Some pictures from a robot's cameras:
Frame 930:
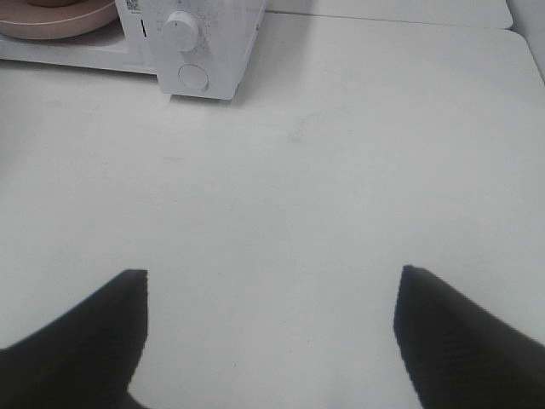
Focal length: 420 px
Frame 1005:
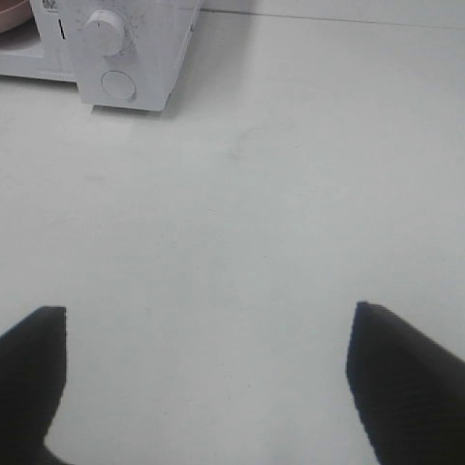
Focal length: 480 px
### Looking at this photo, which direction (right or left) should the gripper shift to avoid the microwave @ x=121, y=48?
right

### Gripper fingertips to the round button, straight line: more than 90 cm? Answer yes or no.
No

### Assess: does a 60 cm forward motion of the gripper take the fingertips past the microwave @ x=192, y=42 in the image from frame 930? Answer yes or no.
Yes

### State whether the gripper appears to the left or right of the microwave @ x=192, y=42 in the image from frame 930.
right

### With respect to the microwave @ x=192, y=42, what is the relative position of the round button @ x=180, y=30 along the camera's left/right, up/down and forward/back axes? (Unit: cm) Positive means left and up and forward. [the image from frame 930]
[0.9, 1.0, -1.0]

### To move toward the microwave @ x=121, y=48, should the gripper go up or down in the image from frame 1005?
up

